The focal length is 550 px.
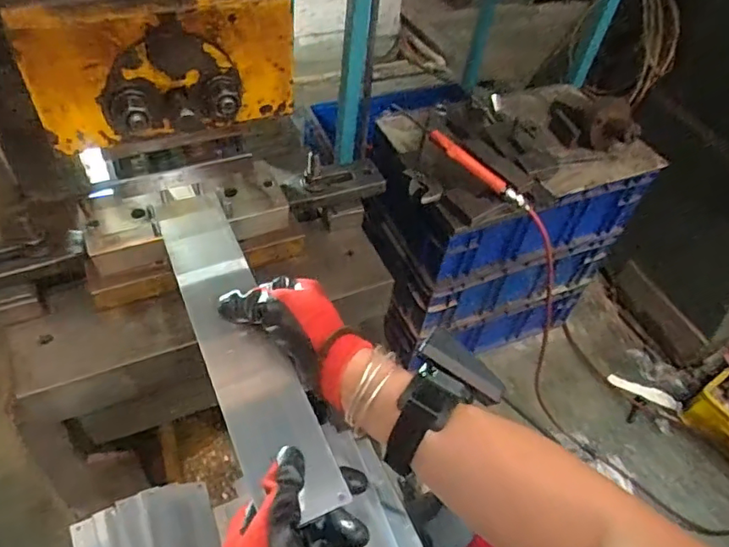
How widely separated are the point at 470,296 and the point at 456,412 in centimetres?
78.2

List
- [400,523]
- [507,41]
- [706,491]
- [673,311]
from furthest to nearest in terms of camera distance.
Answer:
1. [507,41]
2. [673,311]
3. [706,491]
4. [400,523]

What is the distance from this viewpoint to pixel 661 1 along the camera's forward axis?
1.205 meters

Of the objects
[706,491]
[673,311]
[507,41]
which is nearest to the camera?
[706,491]

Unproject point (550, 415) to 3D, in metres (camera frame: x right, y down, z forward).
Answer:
(0.410, 0.312, 1.215)

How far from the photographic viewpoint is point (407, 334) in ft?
3.896

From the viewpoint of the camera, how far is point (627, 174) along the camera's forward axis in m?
1.022

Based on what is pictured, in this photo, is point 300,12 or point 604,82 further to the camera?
point 300,12

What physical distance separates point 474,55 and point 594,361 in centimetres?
87.6

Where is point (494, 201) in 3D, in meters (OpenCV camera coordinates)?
(0.212, -0.118, 0.897)

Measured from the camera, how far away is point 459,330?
121.8cm

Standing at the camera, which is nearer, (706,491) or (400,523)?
(400,523)

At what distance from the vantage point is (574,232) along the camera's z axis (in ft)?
3.733

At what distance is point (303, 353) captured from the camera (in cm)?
41.8

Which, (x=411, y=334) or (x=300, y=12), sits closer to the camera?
(x=411, y=334)

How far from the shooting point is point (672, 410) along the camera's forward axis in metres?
1.258

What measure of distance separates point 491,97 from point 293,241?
750mm

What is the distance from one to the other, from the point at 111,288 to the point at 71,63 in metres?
0.235

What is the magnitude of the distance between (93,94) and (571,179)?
857 mm

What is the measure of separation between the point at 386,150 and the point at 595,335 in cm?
76.6

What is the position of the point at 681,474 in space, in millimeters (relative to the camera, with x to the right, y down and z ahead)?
(672, 427, 1173)

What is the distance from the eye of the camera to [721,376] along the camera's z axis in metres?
1.253

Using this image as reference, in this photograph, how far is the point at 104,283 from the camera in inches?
20.08
